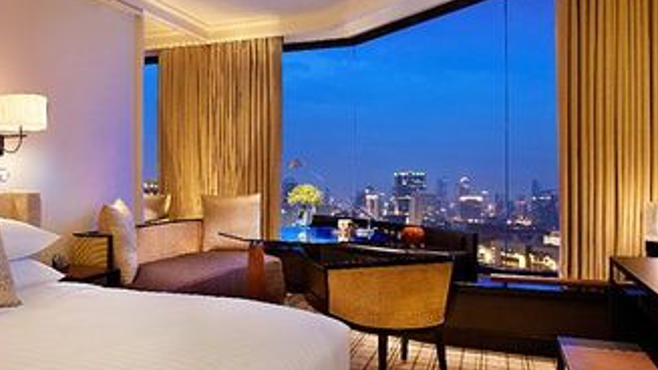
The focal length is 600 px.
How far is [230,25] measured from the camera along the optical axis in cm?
620

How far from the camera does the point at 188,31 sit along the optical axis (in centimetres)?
589

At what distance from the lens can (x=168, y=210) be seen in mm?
6387

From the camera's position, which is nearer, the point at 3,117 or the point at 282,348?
the point at 282,348

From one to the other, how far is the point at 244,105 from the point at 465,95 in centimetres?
215

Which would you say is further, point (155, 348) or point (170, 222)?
point (170, 222)

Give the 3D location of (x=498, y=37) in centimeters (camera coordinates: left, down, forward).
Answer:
(-136, -127, 547)

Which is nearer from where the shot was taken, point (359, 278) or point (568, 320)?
point (359, 278)

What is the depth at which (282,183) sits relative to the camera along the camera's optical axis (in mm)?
6360

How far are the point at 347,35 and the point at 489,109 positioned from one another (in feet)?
5.69

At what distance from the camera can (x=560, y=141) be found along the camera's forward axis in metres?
4.73

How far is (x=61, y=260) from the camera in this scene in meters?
3.99

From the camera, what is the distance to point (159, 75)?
255 inches

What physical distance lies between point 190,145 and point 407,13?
2609 millimetres

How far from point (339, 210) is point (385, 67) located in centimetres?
154

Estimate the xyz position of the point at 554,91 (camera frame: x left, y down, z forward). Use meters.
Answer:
(-1.66, -0.74, 5.08)

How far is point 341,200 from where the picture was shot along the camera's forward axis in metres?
6.46

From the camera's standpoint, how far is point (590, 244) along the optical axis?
465 cm

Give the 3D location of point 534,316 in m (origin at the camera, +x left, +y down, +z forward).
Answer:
(-1.30, 0.87, 4.40)

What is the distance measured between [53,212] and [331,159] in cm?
321

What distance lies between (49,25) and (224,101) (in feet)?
8.45

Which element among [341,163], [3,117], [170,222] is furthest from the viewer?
[341,163]

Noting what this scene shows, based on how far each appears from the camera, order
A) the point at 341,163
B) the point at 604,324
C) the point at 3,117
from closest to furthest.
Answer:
the point at 3,117 < the point at 604,324 < the point at 341,163
